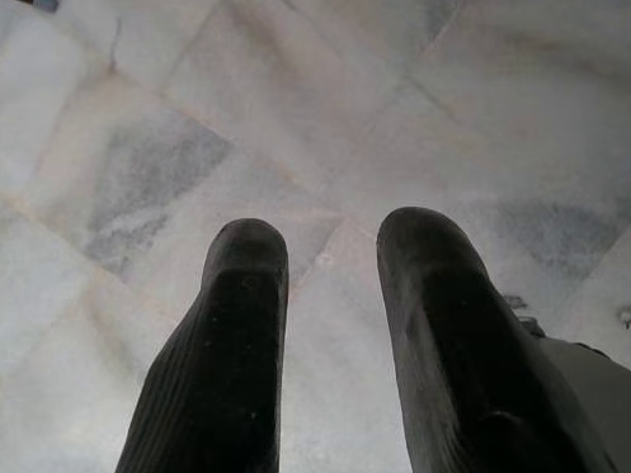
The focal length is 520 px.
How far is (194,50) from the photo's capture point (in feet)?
2.356

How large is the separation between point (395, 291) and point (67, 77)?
806mm

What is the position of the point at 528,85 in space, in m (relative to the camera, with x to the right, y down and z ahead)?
(0.259, -0.184, 0.648)

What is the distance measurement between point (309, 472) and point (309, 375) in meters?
0.123

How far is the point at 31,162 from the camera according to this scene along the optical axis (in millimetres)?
763

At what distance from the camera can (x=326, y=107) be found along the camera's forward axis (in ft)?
2.243

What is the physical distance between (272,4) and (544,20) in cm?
34.5

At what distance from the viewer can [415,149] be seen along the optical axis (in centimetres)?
66.4

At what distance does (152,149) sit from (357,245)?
312 mm

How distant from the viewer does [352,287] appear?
2.221 ft

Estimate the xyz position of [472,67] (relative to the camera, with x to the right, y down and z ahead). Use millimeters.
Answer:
(195, -210, 658)

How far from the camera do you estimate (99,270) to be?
74.0 centimetres

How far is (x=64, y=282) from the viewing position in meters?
0.749

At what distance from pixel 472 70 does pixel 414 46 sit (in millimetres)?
79

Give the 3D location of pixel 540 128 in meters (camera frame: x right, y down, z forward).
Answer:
(0.270, -0.130, 0.643)

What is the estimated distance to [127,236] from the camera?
732mm

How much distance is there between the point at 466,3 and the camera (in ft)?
2.168

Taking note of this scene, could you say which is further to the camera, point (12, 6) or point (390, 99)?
point (12, 6)

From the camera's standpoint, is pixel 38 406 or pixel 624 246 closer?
pixel 624 246
